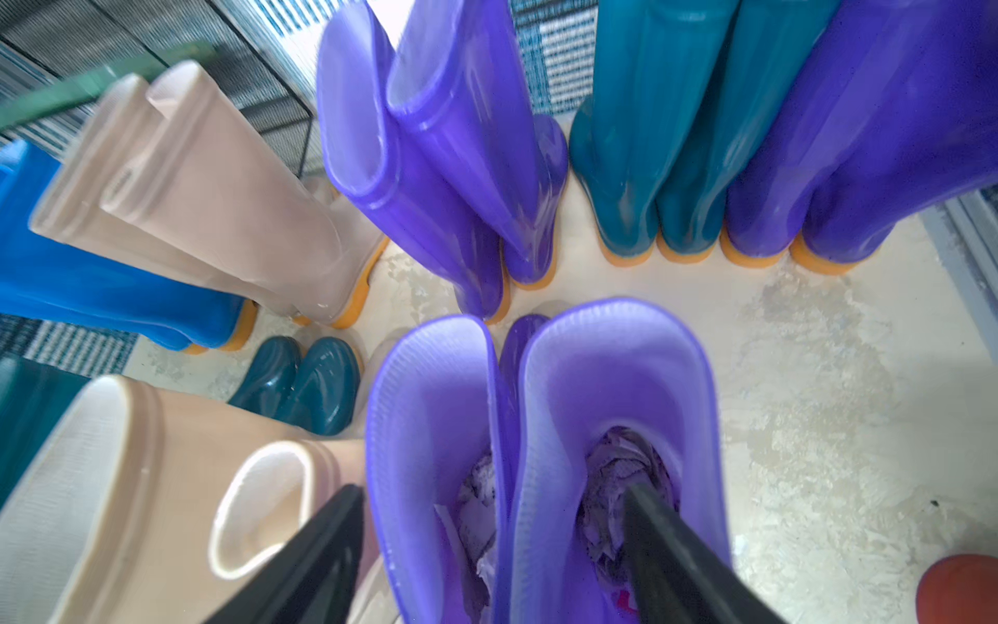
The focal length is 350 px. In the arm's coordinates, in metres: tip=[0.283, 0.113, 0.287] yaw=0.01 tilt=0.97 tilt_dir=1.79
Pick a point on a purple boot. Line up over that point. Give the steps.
Purple boot: pixel (379, 167)
Going straight down, the gripper lands at: (580, 504)
Error right in the image ~ -0.068 m
Error up in the image ~ 0.147 m
Image right, in the arm's axes = (cos(yaw), sin(yaw)) = (cos(0.01), sin(0.01)) = (1.000, 0.010)
Image up, in the arm's axes = (-sin(yaw), cos(yaw)) = (-0.010, 1.000)
Move = error right * image right + error up * image up = -0.068 * (1.000, 0.010) + 0.147 * (-0.010, 1.000) = (-0.069, 0.146) m
Target = tip + move = (0.283, 0.113) + (-0.069, 0.146) = (0.214, 0.259) m
Distance to move = sqrt((-0.069)**2 + 0.146**2) = 0.161 m
Lined up already (within 0.02 m)? 0.161 >= 0.02, so no
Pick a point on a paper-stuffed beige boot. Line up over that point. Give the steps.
Paper-stuffed beige boot: pixel (206, 189)
Going straight down, the gripper lands at: (580, 504)
Error right in the image ~ -0.276 m
Error up in the image ~ 0.223 m
Image right, in the arm's axes = (cos(yaw), sin(yaw)) = (cos(0.01), sin(0.01)) = (1.000, 0.010)
Image up, in the arm's axes = (-sin(yaw), cos(yaw)) = (-0.010, 1.000)
Move = error right * image right + error up * image up = -0.276 * (1.000, 0.010) + 0.223 * (-0.010, 1.000) = (-0.278, 0.220) m
Target = tip + move = (0.283, 0.113) + (-0.278, 0.220) = (0.005, 0.333) m
Distance to move = sqrt((-0.278)**2 + 0.220**2) = 0.355 m
Lined up already (within 0.02 m)? 0.355 >= 0.02, so no
